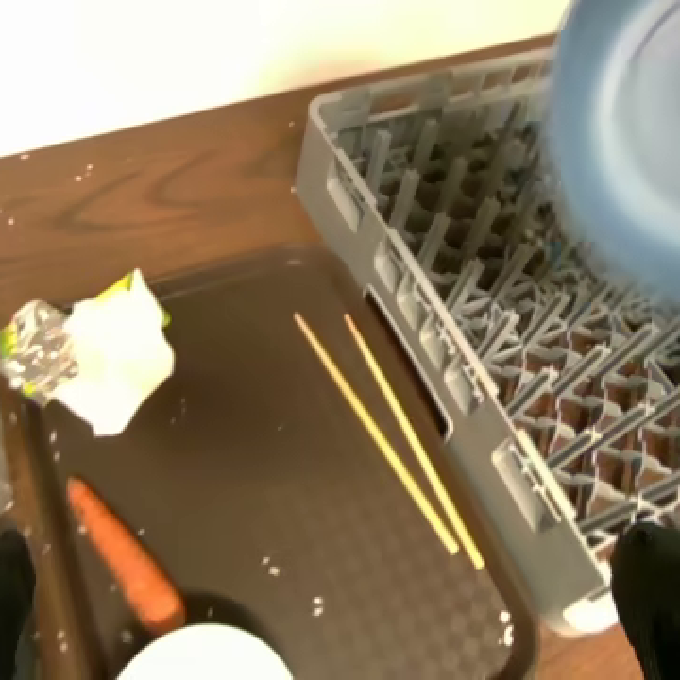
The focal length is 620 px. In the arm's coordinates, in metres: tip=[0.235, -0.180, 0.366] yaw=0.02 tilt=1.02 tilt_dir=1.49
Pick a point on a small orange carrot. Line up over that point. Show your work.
Small orange carrot: at (123, 565)
Spot straight below the gripper: (237, 678)
Offset right in the image ≈ -0.082 m
Offset up in the image ≈ 0.066 m
Image right, in the arm's axes = (cos(yaw), sin(yaw)) = (cos(0.02), sin(0.02)) = (1.000, 0.020)
Image up, in the arm's axes = (-sin(yaw), cos(yaw)) = (-0.020, 1.000)
Move = offset right * image right + offset up * image up = -0.082 * (1.000, 0.020) + 0.066 * (-0.020, 1.000) = (-0.083, 0.064) m
New position = tip + move = (0.235, -0.180) + (-0.083, 0.064) = (0.152, -0.116) m
Length of the move = sqrt((-0.083)^2 + 0.064^2) = 0.105 m
Already lined up (within 0.02 m)? 0.105 >= 0.02, so no
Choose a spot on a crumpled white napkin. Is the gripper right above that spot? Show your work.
Crumpled white napkin: at (123, 359)
Spot straight below the gripper: (237, 678)
Offset right in the image ≈ -0.107 m
Offset up in the image ≈ 0.219 m
Image right, in the arm's axes = (cos(yaw), sin(yaw)) = (cos(0.02), sin(0.02)) = (1.000, 0.020)
Image up, in the arm's axes = (-sin(yaw), cos(yaw)) = (-0.020, 1.000)
Move = offset right * image right + offset up * image up = -0.107 * (1.000, 0.020) + 0.219 * (-0.020, 1.000) = (-0.111, 0.217) m
New position = tip + move = (0.235, -0.180) + (-0.111, 0.217) = (0.124, 0.037) m
Length of the move = sqrt((-0.111)^2 + 0.217^2) = 0.244 m
Lined up (within 0.02 m)? 0.244 >= 0.02, so no
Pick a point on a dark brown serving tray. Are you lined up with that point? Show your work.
Dark brown serving tray: at (280, 493)
Spot straight below the gripper: (237, 678)
Offset right in the image ≈ 0.024 m
Offset up in the image ≈ 0.127 m
Image right, in the arm's axes = (cos(yaw), sin(yaw)) = (cos(0.02), sin(0.02)) = (1.000, 0.020)
Image up, in the arm's axes = (-sin(yaw), cos(yaw)) = (-0.020, 1.000)
Move = offset right * image right + offset up * image up = 0.024 * (1.000, 0.020) + 0.127 * (-0.020, 1.000) = (0.021, 0.127) m
New position = tip + move = (0.235, -0.180) + (0.021, 0.127) = (0.256, -0.053) m
Length of the move = sqrt(0.021^2 + 0.127^2) = 0.129 m
Lined up (within 0.02 m)? 0.129 >= 0.02, so no
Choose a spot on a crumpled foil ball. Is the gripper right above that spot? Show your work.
Crumpled foil ball: at (38, 340)
Spot straight below the gripper: (237, 678)
Offset right in the image ≈ -0.163 m
Offset up in the image ≈ 0.213 m
Image right, in the arm's axes = (cos(yaw), sin(yaw)) = (cos(0.02), sin(0.02)) = (1.000, 0.020)
Image up, in the arm's axes = (-sin(yaw), cos(yaw)) = (-0.020, 1.000)
Move = offset right * image right + offset up * image up = -0.163 * (1.000, 0.020) + 0.213 * (-0.020, 1.000) = (-0.167, 0.210) m
New position = tip + move = (0.235, -0.180) + (-0.167, 0.210) = (0.068, 0.030) m
Length of the move = sqrt((-0.167)^2 + 0.210^2) = 0.268 m
Lined up (within 0.02 m)? 0.268 >= 0.02, so no
